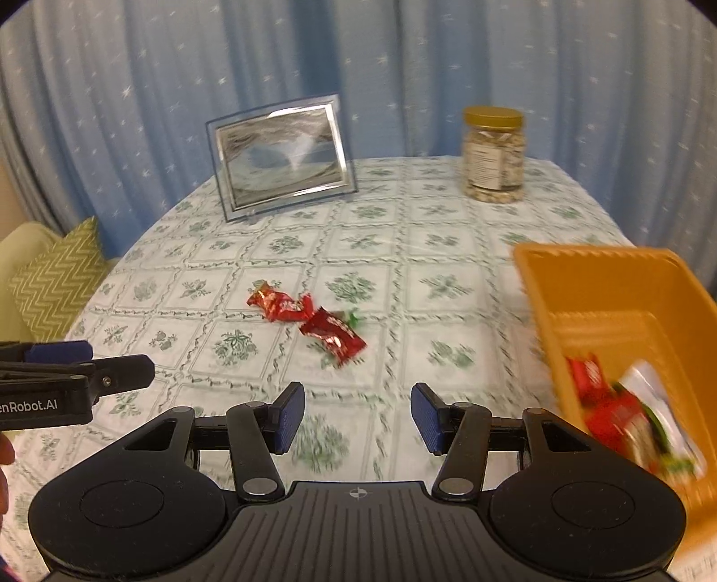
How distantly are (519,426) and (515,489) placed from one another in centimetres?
3.4

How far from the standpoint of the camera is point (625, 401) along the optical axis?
155mm

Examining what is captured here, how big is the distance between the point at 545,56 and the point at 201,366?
0.797 metres

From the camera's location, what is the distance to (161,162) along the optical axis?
0.768 metres

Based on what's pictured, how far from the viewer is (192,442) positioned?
0.074m

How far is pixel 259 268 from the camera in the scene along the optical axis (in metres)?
0.401

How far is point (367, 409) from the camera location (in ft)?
0.809

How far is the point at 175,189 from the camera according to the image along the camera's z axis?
2.730 feet

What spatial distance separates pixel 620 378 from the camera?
221 mm

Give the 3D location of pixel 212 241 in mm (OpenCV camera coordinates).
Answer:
(-217, -103, 464)

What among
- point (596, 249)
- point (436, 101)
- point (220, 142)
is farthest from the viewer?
point (436, 101)

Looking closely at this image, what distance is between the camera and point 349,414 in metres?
0.245

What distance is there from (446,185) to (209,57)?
24.56 inches

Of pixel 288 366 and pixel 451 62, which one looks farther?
pixel 451 62

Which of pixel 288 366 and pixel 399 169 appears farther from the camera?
pixel 399 169

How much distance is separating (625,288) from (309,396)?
32.0cm

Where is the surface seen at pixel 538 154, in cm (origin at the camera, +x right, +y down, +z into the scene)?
(40.3, -34.7, 60.8)

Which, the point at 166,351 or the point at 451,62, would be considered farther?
the point at 451,62

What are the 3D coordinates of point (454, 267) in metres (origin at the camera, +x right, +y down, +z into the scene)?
(0.106, -0.047, 0.355)

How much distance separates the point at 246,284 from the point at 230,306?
3.8 cm

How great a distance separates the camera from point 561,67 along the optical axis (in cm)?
50.9

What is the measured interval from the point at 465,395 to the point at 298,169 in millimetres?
417

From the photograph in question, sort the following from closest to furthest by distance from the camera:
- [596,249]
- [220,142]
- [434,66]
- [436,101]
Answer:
[596,249] < [220,142] < [434,66] < [436,101]
